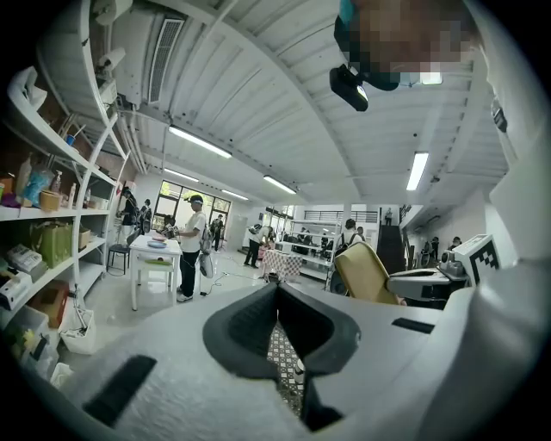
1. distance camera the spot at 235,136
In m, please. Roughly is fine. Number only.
2.3
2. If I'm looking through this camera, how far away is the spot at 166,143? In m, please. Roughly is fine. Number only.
2.5
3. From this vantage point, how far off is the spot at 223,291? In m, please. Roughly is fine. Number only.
2.1
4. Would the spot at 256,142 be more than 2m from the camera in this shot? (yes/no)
yes
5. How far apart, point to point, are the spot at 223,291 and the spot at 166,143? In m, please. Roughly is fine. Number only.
3.8
